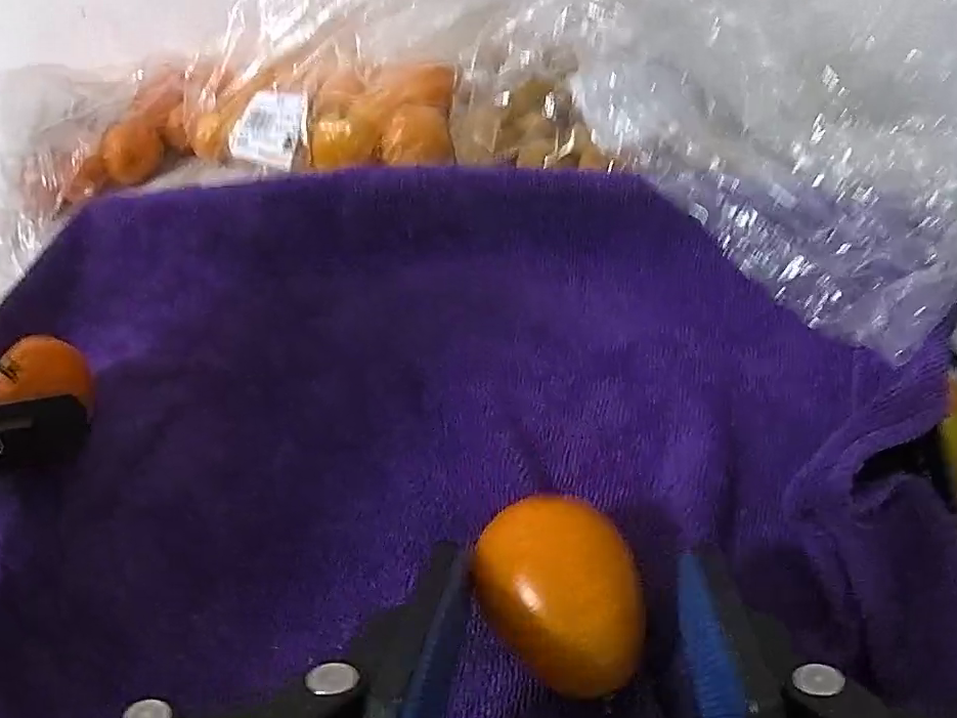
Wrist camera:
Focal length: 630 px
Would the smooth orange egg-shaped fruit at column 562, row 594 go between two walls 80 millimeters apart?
Yes
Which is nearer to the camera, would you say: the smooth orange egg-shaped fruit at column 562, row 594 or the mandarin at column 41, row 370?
smooth orange egg-shaped fruit
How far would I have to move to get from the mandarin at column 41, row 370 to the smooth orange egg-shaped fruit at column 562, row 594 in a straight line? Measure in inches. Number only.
7.2
